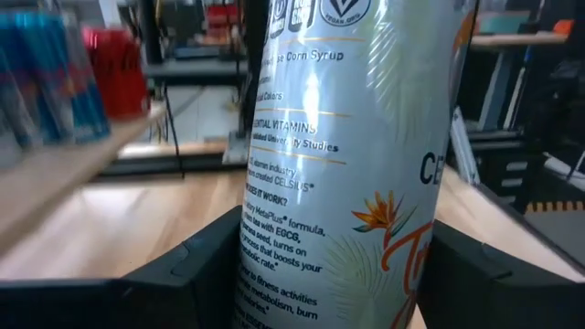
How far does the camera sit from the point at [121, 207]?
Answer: 483 mm
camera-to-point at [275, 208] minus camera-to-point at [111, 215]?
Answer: -392 mm
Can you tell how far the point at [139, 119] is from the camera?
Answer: 413 mm
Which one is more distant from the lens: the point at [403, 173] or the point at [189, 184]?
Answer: the point at [189, 184]
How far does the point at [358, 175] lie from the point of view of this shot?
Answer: 66 mm
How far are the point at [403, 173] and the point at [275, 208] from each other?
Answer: 31 mm
